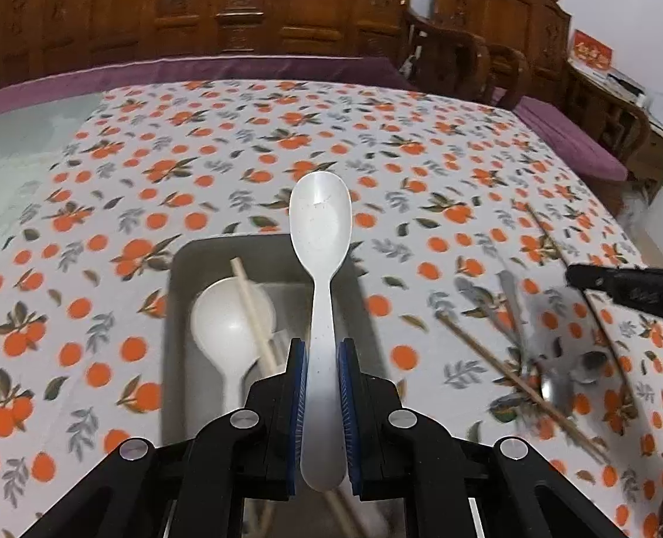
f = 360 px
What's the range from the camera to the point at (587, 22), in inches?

~42.2 inches.

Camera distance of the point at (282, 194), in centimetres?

~36.7 centimetres.

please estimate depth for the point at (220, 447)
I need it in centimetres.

~6.9 centimetres.

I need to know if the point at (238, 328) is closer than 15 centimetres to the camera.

No.

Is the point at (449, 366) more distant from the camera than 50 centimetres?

No.

